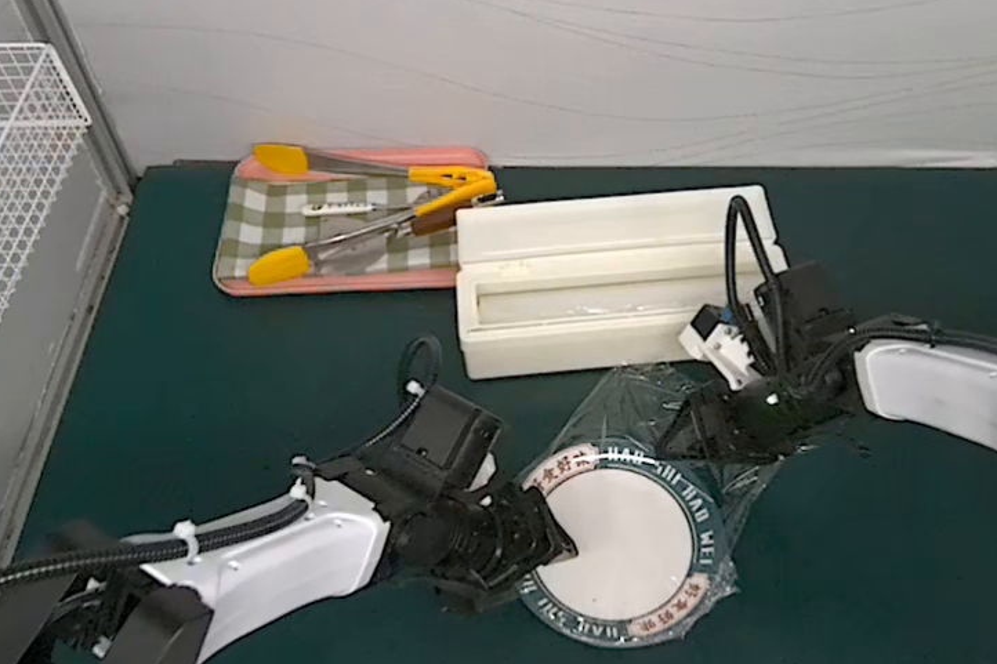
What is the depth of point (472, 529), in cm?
76.6
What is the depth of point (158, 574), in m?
0.483
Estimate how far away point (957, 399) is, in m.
0.639
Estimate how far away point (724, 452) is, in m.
0.856
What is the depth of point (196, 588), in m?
0.486
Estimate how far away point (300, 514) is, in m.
0.580
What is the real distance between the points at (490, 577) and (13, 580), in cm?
40.8
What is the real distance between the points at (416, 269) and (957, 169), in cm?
68.8
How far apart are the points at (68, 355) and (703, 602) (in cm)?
73.3
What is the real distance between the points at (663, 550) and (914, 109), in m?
0.631
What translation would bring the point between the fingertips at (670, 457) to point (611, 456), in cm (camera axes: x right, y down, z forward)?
-5.6, 0.0, 0.8
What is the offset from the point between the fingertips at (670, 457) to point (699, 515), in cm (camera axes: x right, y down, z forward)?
2.4, 4.8, -3.0
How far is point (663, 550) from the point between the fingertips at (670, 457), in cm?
9.0
